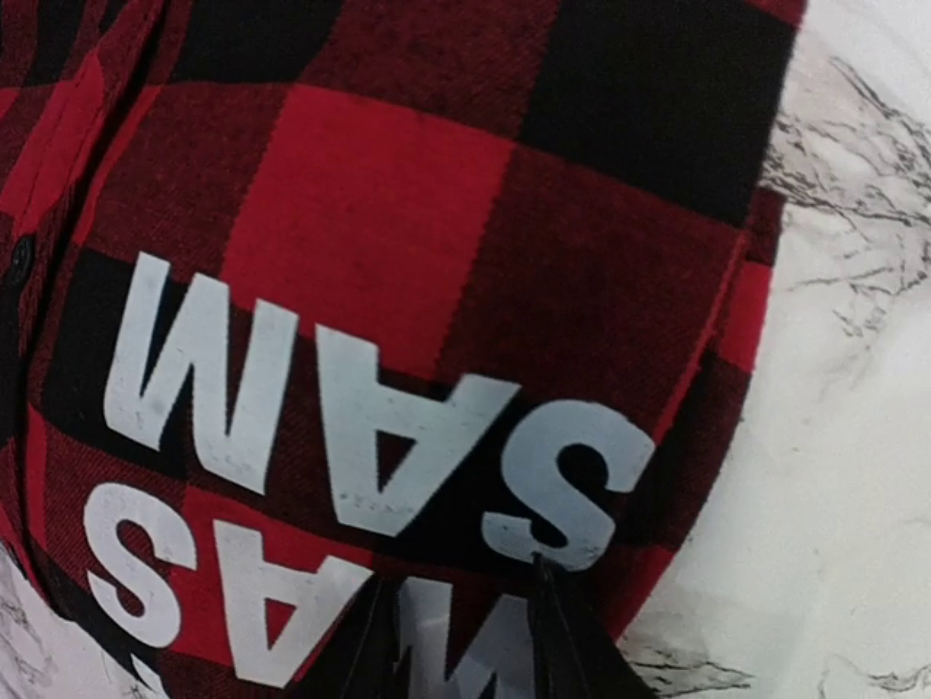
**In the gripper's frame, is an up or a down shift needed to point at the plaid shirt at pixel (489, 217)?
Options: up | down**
up

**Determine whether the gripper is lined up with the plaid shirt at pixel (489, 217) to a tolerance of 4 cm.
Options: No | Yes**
No

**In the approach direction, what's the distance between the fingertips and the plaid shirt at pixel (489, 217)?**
1.5 cm

